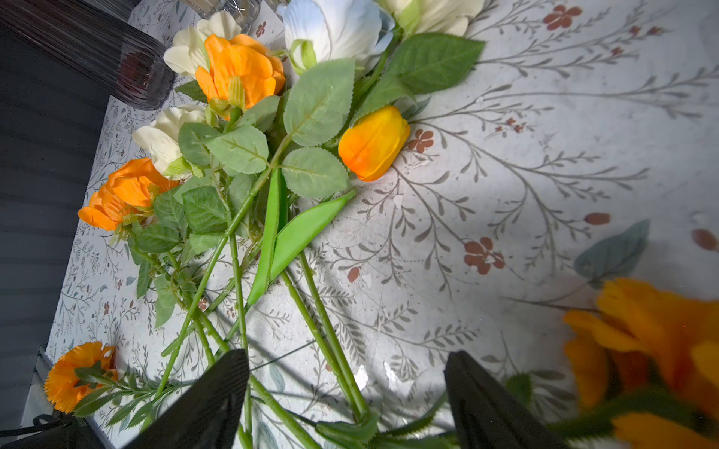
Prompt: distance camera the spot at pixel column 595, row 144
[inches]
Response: approximately 4.7 in

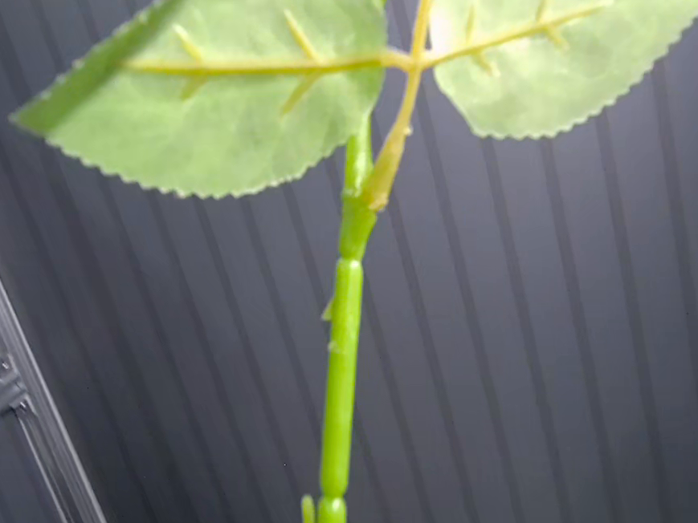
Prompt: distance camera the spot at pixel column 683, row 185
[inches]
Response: approximately 21.5 in

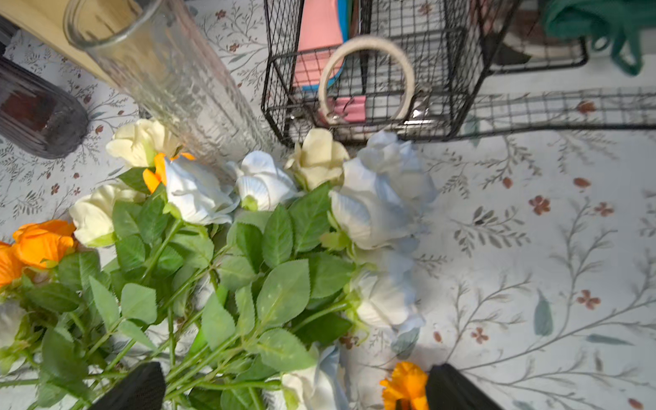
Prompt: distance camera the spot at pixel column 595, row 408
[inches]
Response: approximately 9.0 in

